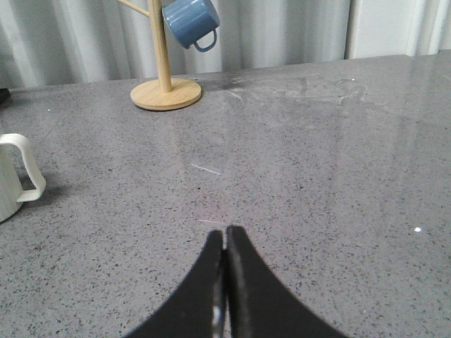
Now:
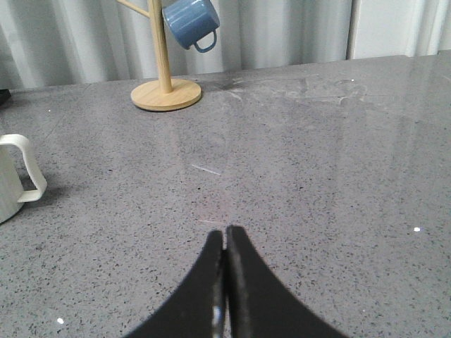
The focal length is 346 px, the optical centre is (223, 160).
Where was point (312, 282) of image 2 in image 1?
[312, 282]
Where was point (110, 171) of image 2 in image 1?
[110, 171]
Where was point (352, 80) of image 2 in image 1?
[353, 80]
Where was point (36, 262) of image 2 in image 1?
[35, 262]
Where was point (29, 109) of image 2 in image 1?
[29, 108]
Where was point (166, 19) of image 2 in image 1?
[166, 18]
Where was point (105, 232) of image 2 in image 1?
[104, 232]
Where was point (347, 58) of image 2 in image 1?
[346, 58]
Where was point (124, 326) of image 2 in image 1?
[123, 326]
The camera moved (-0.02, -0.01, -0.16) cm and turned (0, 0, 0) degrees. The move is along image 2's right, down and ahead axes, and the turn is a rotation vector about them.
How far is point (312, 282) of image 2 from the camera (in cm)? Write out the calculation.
In image 1: (312, 282)
Lens distortion: small
Corrected for the turn = (312, 282) rotated by (0, 0, 0) degrees = (312, 282)
Shift in x = 312 − 312 = 0 px, too small to triangulate
Estimated depth ≈ 27.8 cm
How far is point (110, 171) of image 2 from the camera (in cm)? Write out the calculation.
In image 1: (110, 171)
Lens distortion: small
Corrected for the turn = (110, 171) rotated by (0, 0, 0) degrees = (110, 171)
Shift in x = 110 − 110 = 0 px, too small to triangulate
Estimated depth ≈ 43.4 cm
